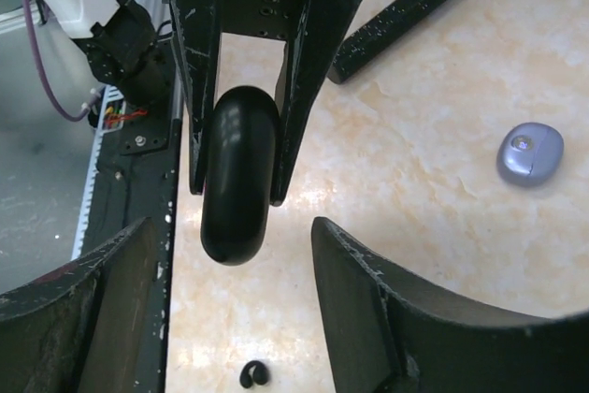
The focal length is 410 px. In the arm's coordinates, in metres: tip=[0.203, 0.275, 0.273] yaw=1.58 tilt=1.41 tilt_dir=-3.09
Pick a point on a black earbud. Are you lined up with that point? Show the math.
Black earbud: at (256, 371)
Where the gripper would land if lowered vertically: (233, 227)
Error right in the image ~ -0.055 m (as if seen from straight overhead; perspective puts the point's pixel right of the landing spot)
Error up in the image ~ -0.027 m
Image right, in the arm's axes = (cos(yaw), sin(yaw)) = (cos(1.58), sin(1.58)) = (-0.009, 1.000)
Image up, in the arm's axes = (-sin(yaw), cos(yaw)) = (-1.000, -0.009)
Move = error right * image right + error up * image up = -0.055 * (-0.009, 1.000) + (-0.027) * (-1.000, -0.009) = (0.027, -0.055) m
Target = tip + move = (0.203, 0.275) + (0.027, -0.055) = (0.230, 0.220) m
Length of the move = sqrt(0.027**2 + (-0.055)**2) = 0.061 m
Lined up (within 0.02 m)? 0.061 >= 0.02, so no
